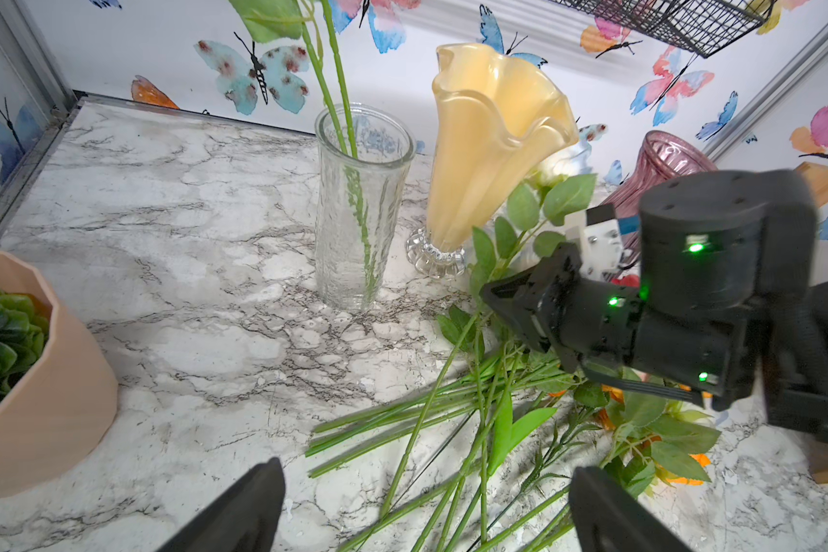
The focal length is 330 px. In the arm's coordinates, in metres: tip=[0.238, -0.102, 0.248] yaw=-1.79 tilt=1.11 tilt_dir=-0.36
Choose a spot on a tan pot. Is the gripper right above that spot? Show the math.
Tan pot: at (49, 422)
Where the gripper would land: (349, 524)
Offset right in the image ≈ -0.203 m
Offset up in the image ≈ 0.046 m
Image right, in the arm's axes = (cos(yaw), sin(yaw)) = (cos(-1.79), sin(-1.79)) = (-0.217, -0.976)
Image up, in the arm's axes = (-sin(yaw), cos(yaw)) = (0.976, -0.217)
Move = offset right × image right + offset up × image up = -0.203 × (-0.217, -0.976) + 0.046 × (0.976, -0.217) = (0.089, 0.188) m
New position = tip + move = (0.238, -0.102) + (0.089, 0.188) = (0.327, 0.086) m
Distance to move = √(0.089² + 0.188²) = 0.208 m
Lined up (within 0.02 m)? 0.208 ≥ 0.02, so no
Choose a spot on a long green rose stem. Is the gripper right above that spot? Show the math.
Long green rose stem: at (397, 476)
Where the gripper would land: (349, 524)
Offset right in the image ≈ 0.039 m
Offset up in the image ≈ 0.035 m
Image right, in the arm's axes = (cos(yaw), sin(yaw)) = (cos(-1.79), sin(-1.79)) = (-0.217, -0.976)
Image up, in the arm's axes = (-sin(yaw), cos(yaw)) = (0.976, -0.217)
Move = offset right × image right + offset up × image up = 0.039 × (-0.217, -0.976) + 0.035 × (0.976, -0.217) = (0.026, -0.046) m
New position = tip + move = (0.238, -0.102) + (0.026, -0.046) = (0.264, -0.148) m
Distance to move = √(0.026² + (-0.046)²) = 0.053 m
Lined up (within 0.02 m)? 0.053 ≥ 0.02, so no
